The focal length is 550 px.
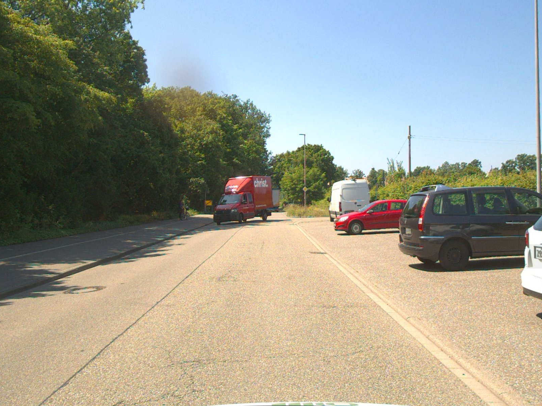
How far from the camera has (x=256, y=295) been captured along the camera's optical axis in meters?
9.08

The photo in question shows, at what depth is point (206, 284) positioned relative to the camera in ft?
34.3

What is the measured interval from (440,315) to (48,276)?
8788 mm

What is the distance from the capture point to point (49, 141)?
79.0 feet

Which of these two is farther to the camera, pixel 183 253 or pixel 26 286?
pixel 183 253

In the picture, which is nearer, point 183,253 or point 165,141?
point 183,253

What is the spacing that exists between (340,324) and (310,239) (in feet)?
53.4

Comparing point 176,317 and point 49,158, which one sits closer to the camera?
point 176,317

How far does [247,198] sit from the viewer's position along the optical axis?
41.4 meters

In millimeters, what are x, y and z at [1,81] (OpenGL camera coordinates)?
(-9762, 4216, -20090)

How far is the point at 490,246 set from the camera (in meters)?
11.3

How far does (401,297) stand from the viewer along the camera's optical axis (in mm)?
8764

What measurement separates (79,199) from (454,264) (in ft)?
71.8

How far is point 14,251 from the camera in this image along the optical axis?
57.2 ft

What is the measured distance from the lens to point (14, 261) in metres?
14.9

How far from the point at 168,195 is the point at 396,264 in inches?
1467

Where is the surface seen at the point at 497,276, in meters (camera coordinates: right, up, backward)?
(4.35, -1.35, -10.41)

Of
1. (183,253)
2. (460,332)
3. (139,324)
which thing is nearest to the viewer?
(460,332)

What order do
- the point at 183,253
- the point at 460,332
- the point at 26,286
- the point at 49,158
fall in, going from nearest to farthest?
the point at 460,332 < the point at 26,286 < the point at 183,253 < the point at 49,158

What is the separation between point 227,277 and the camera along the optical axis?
11.3 metres

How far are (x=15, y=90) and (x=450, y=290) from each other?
17220mm

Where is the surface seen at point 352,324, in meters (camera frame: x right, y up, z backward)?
(1.03, -1.46, -6.86)

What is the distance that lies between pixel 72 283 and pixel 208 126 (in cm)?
6666
